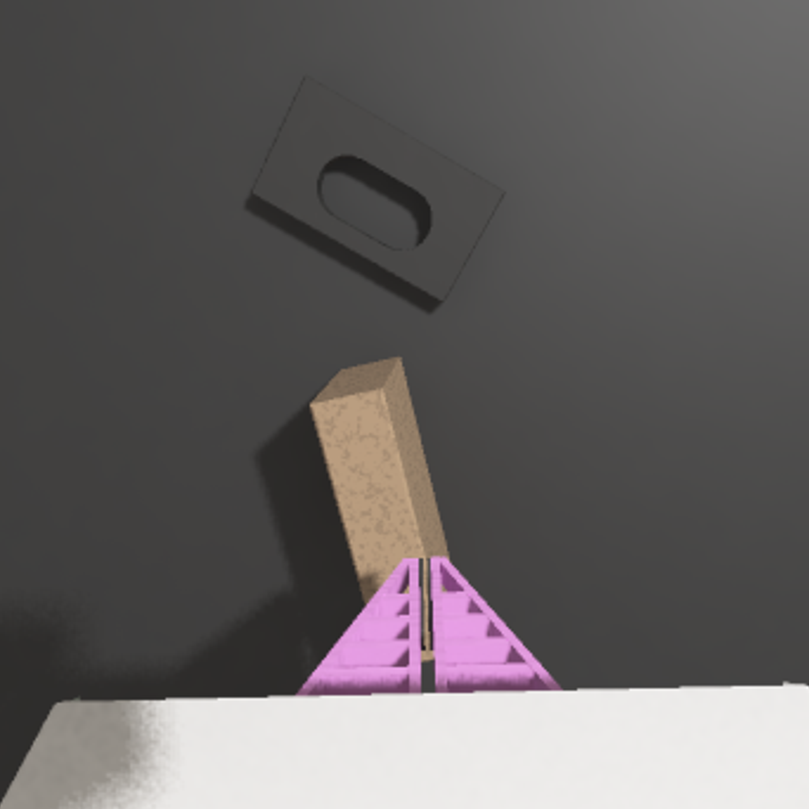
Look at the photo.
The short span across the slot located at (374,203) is 0.7 inches.
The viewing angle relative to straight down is 13°.
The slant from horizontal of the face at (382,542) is 0°.
